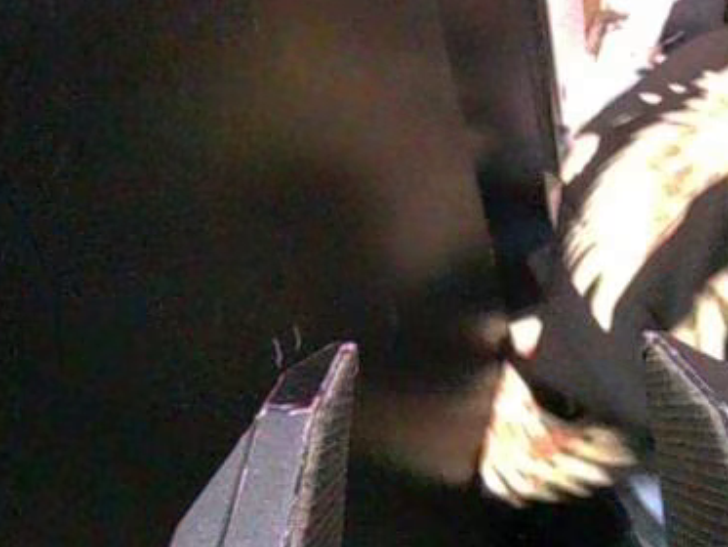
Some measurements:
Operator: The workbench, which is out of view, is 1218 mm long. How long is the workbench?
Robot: The workbench is 1218 mm long.
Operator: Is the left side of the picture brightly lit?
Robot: No, the left side of the picture is very dark.
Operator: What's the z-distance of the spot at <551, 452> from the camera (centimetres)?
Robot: 29.5 centimeters
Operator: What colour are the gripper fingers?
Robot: Dark grey
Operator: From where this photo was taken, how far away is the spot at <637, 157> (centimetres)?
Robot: 32.6 centimeters
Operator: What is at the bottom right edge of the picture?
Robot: A gripper finger
